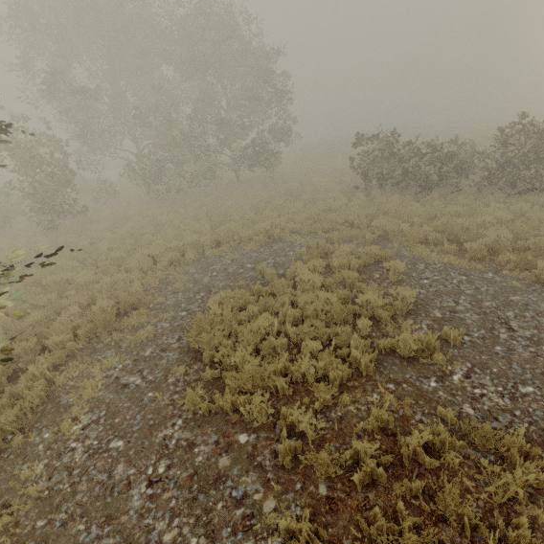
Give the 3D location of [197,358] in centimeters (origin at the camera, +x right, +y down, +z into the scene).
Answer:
(-169, 198, 698)

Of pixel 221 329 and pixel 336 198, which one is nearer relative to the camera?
pixel 221 329

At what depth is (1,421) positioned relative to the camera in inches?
219

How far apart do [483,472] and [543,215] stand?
10885 millimetres

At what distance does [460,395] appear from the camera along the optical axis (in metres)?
5.25

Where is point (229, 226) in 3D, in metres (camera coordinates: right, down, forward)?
(-2.07, -2.20, 14.89)

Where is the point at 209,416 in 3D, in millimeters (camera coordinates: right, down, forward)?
(-1132, 2602, 5501)

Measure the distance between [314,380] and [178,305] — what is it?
5137 millimetres

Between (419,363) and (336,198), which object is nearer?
(419,363)

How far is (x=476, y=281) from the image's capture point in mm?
8533

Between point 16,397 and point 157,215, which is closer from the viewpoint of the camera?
point 16,397

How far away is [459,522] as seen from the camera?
364 cm

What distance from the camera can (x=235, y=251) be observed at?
1297 cm

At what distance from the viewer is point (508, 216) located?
37.0 feet

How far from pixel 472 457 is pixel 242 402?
141 inches

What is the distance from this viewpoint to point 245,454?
4759 mm

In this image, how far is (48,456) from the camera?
5.16 m

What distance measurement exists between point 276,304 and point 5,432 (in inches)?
236

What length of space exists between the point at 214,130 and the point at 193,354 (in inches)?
781

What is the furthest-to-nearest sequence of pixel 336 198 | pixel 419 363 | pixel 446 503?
pixel 336 198
pixel 419 363
pixel 446 503

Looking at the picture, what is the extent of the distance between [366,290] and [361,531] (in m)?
4.95

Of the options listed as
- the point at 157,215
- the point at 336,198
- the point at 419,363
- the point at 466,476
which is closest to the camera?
the point at 466,476

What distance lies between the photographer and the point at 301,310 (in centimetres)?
770
